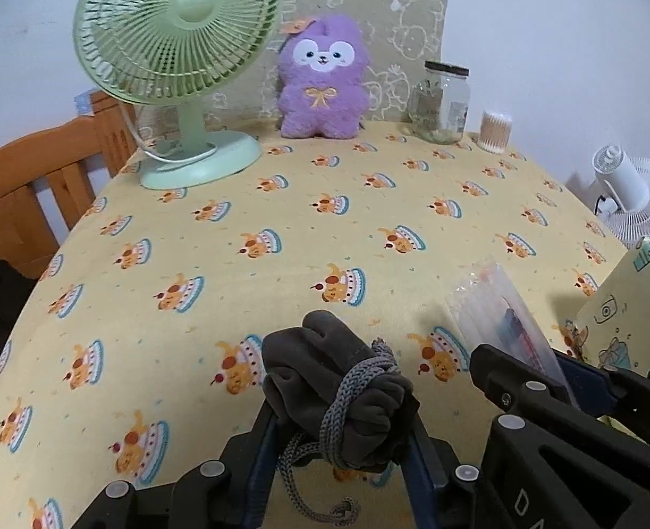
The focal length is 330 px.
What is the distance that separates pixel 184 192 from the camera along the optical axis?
0.35m

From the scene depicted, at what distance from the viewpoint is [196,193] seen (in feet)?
1.12

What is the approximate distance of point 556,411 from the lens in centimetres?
6.1

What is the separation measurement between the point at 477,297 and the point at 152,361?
0.611 ft

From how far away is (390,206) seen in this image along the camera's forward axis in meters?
0.31

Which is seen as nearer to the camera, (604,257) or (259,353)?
(259,353)

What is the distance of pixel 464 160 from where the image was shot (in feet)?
1.44

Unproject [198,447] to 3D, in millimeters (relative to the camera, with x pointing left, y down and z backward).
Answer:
(65, 88, -136)

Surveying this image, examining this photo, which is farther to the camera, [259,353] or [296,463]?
[259,353]

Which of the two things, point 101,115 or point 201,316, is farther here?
point 101,115

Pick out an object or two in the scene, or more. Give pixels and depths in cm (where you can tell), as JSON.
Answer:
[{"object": "purple plush toy", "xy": [322, 79], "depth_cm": 42.7}, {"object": "glass jar", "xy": [442, 102]}, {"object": "wooden chair", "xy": [14, 190]}, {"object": "yellow patterned tablecloth", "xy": [280, 228], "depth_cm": 28.1}, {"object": "cotton swab tub", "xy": [495, 132], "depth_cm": 48.1}, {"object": "dark grey cloth pouch", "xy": [333, 382], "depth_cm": 9.6}]

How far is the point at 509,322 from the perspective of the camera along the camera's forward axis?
0.409 feet

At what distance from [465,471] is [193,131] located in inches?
17.46

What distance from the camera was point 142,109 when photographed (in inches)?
19.25

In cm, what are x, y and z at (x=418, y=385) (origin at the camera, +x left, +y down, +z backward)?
(-5.1, 6.5, -16.5)

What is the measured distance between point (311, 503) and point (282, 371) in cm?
6.9

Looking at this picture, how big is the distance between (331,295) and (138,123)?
54.3 centimetres

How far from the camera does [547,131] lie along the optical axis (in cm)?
59.6
